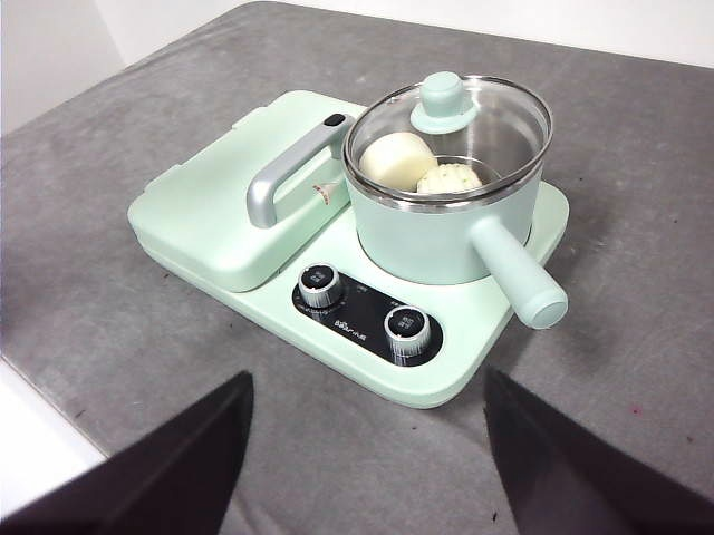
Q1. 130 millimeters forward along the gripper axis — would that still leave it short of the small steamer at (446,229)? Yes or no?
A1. yes

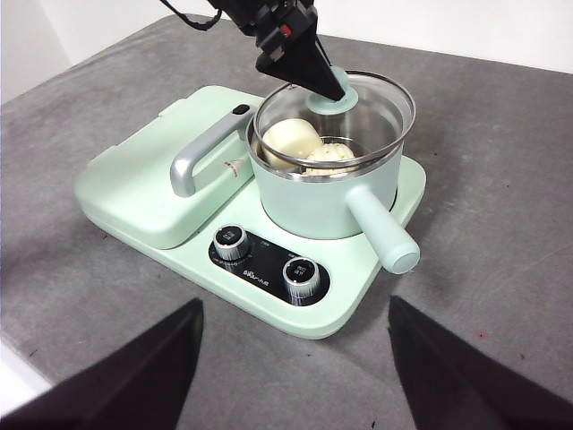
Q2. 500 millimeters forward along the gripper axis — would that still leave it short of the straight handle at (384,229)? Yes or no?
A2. no

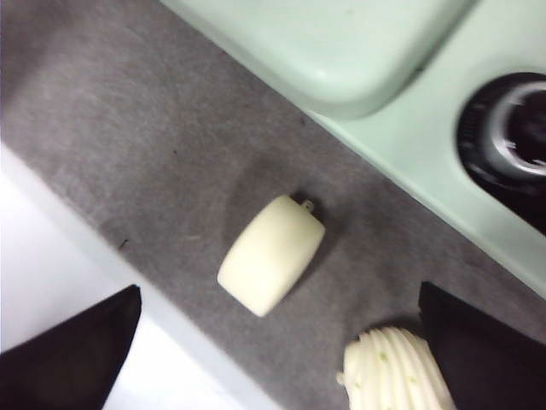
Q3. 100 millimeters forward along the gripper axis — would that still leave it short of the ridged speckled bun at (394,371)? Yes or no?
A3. no

